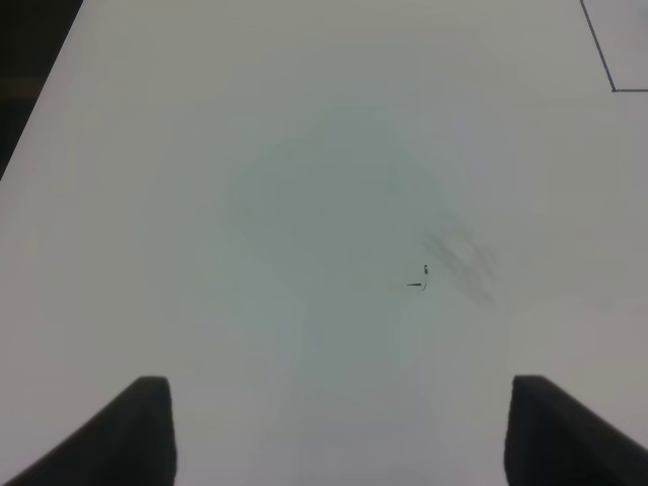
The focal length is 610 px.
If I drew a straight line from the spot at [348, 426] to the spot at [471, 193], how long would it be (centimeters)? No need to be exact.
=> Close to 19 cm.
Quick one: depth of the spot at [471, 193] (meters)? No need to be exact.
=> I'd say 0.45 m.
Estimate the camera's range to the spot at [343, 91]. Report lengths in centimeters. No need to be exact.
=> 51 cm.
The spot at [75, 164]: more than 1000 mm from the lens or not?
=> Nope.
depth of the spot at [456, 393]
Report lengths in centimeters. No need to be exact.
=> It's about 36 cm away.
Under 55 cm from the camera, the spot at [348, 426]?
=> Yep.
